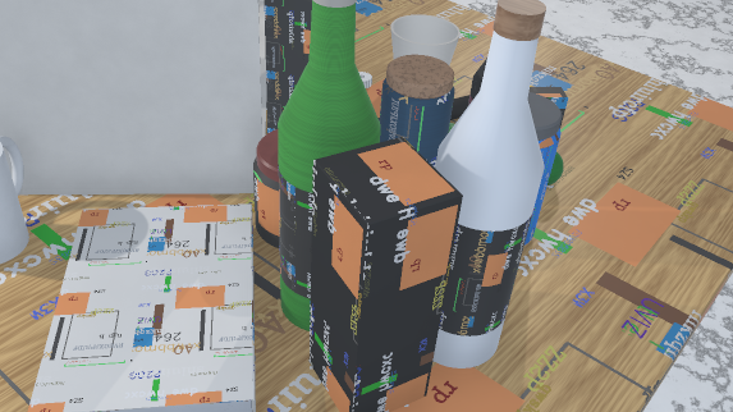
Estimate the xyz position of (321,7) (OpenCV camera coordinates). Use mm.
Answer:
(-29, -128, 468)

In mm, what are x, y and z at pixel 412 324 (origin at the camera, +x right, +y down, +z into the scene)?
(32, 83, 509)

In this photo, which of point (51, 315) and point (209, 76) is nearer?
point (51, 315)

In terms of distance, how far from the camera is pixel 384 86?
721 millimetres

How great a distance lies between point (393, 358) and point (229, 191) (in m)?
0.317

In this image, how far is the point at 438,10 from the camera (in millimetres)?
1169

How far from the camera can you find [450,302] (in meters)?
0.560

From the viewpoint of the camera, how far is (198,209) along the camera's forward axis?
27.45 inches

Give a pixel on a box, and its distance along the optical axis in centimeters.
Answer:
[378, 275], 45.7 centimeters

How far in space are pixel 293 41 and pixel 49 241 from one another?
307 mm

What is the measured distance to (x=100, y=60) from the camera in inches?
25.98

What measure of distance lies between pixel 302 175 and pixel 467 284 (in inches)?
5.79

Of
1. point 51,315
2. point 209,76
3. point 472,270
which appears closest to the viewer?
point 472,270

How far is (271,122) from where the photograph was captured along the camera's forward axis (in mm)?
815

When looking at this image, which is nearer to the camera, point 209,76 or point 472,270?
point 472,270

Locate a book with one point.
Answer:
[151, 325]

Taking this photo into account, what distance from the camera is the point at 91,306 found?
59.3cm

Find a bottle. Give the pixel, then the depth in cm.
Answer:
(491, 188), 48.7 cm

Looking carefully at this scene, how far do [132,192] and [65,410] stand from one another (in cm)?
28.7

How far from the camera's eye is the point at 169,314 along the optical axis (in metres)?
0.592
